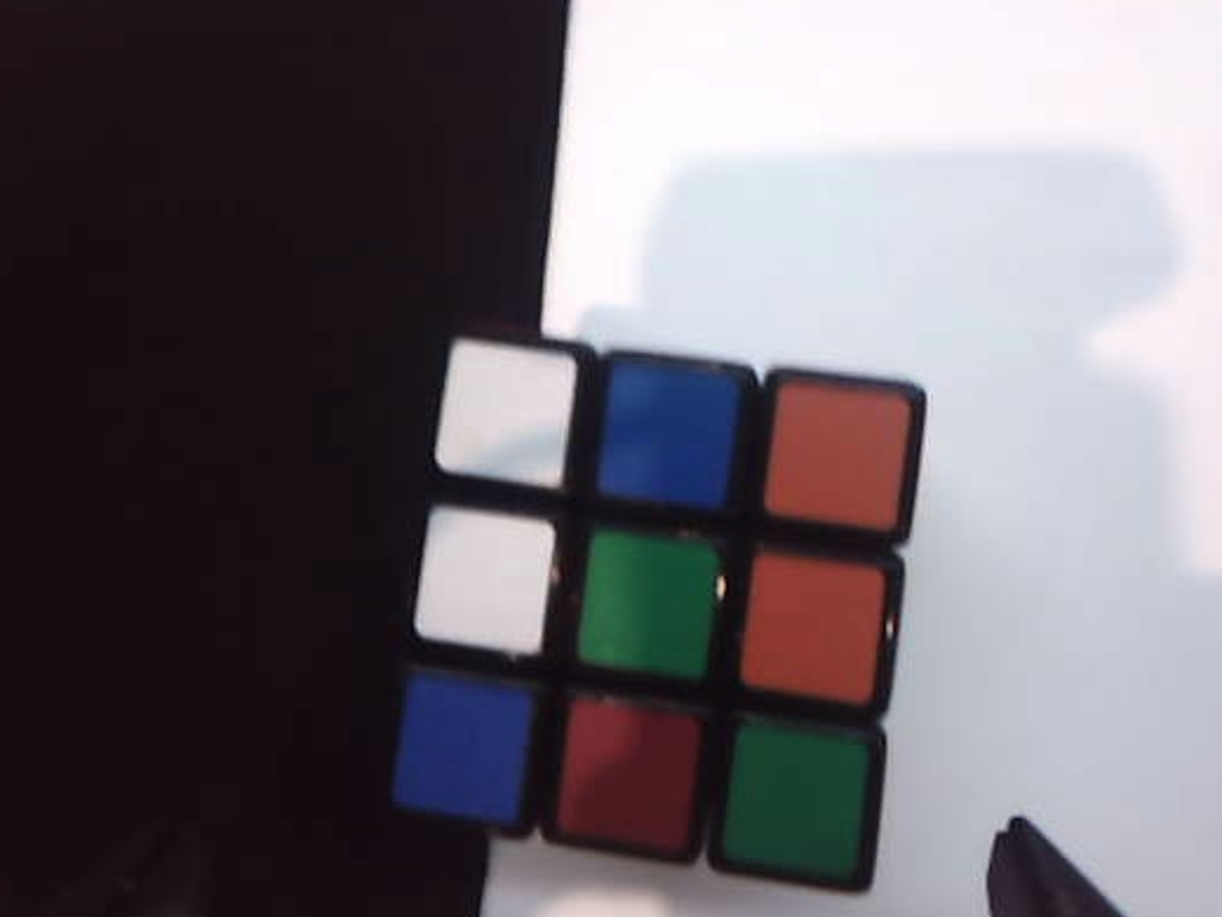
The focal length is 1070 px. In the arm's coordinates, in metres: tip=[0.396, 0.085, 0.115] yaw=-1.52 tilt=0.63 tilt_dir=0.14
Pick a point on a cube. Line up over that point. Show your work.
Cube: pixel (800, 810)
Going straight down, the gripper lands at: (639, 788)
Offset right in the image ~ 0.018 m
Offset up in the image ~ -0.002 m
Image right, in the arm's axes = (cos(yaw), sin(yaw)) = (cos(-1.52), sin(-1.52)) = (0.051, -0.999)
Image up, in the arm's axes = (-sin(yaw), cos(yaw)) = (0.999, 0.051)
Move = offset right * image right + offset up * image up = 0.018 * (0.051, -0.999) + (-0.002) * (0.999, 0.051) = (-0.001, -0.018) m
New position = tip + move = (0.396, 0.085) + (-0.001, -0.018) = (0.395, 0.067) m
Distance to move = sqrt((-0.001)**2 + (-0.018)**2) = 0.018 m
Lined up already (within 0.02 m)? 0.018 < 0.02, so yes
